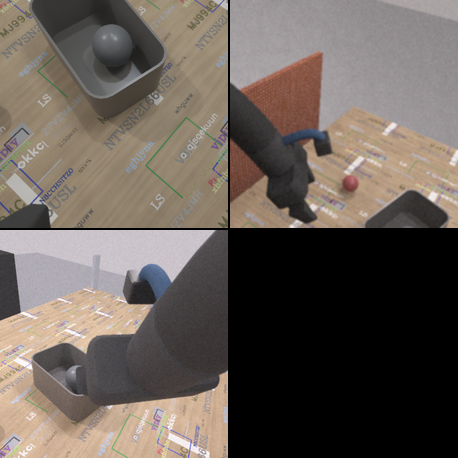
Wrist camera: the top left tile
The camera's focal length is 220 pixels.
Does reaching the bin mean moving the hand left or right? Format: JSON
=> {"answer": "left"}
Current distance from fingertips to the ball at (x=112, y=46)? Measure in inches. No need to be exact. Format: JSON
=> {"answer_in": 9}
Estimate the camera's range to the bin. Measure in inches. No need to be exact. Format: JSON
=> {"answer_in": 13}
